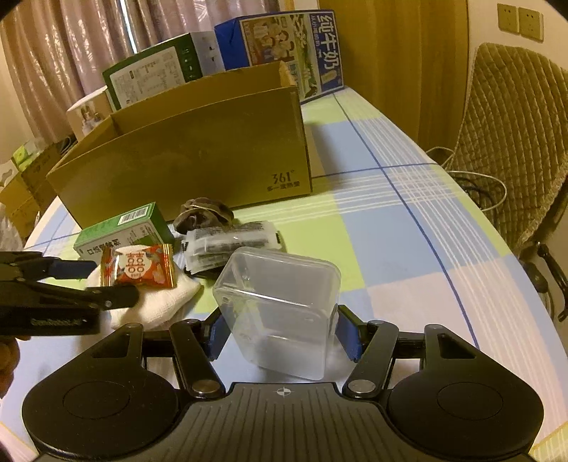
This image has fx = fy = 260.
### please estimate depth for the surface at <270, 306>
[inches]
4.0 inches

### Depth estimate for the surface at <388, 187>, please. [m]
0.295 metres

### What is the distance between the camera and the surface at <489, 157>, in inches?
22.3 inches

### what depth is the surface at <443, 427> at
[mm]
38 millimetres

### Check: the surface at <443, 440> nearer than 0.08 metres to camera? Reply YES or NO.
YES

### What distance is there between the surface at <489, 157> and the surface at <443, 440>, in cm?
82.7 centimetres

